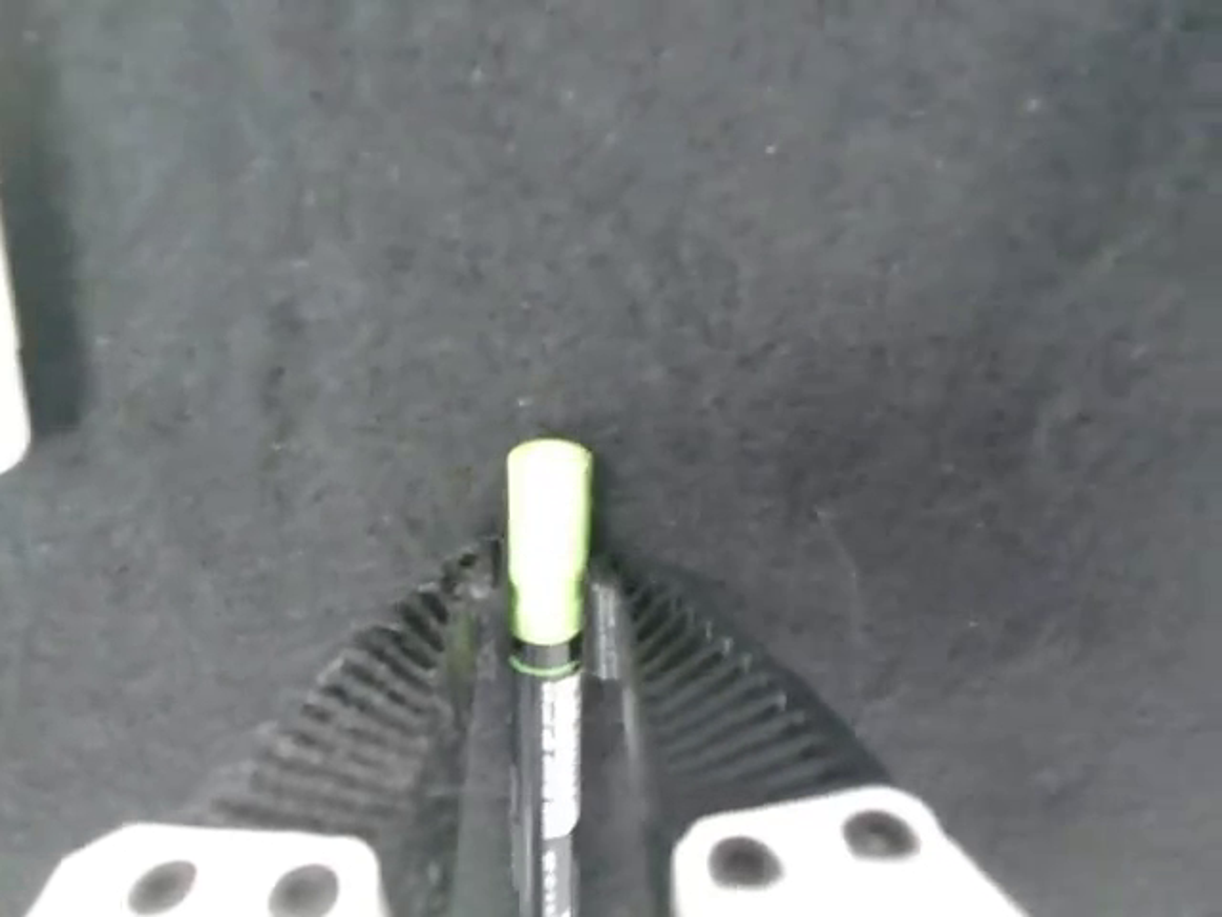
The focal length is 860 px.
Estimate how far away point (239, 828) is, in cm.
7.8
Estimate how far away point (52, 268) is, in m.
0.10
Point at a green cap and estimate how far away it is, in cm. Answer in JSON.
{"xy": [548, 535], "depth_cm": 11.1}
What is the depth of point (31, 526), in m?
0.12
